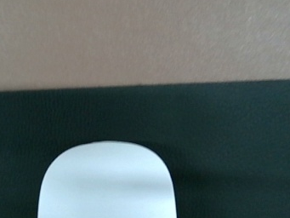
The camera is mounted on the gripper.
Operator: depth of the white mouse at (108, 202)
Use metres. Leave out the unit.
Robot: 0.131
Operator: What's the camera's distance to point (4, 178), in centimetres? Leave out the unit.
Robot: 16.0
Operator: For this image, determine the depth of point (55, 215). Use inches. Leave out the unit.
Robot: 5.1
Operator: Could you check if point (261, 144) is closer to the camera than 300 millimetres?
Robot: yes
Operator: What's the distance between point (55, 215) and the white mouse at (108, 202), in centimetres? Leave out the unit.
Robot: 2.2
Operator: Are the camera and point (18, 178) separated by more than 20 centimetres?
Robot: no
